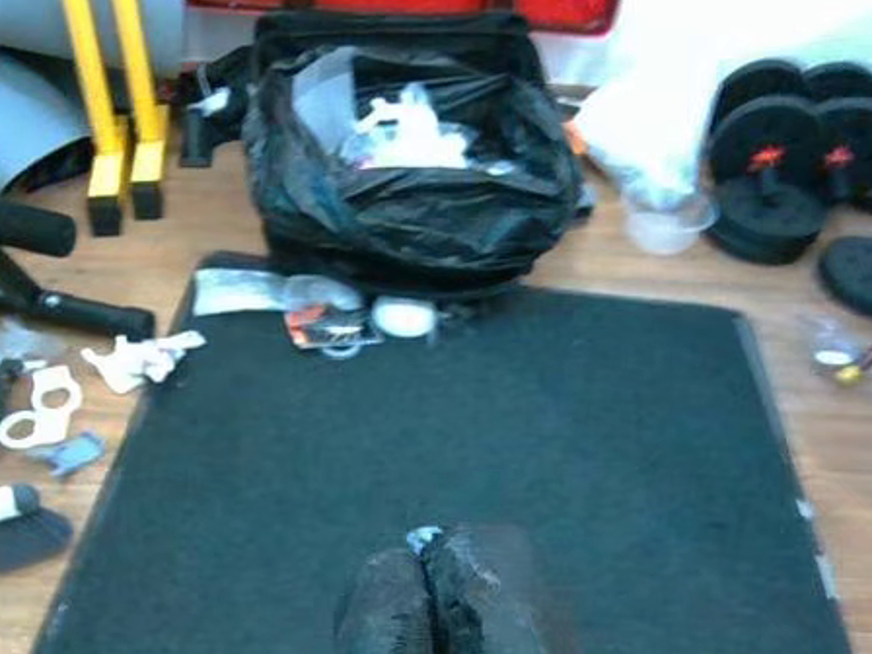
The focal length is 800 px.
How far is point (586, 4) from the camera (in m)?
1.466
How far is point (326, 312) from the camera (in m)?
1.214
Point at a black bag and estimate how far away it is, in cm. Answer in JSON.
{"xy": [390, 230], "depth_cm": 112.5}
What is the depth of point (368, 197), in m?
1.114
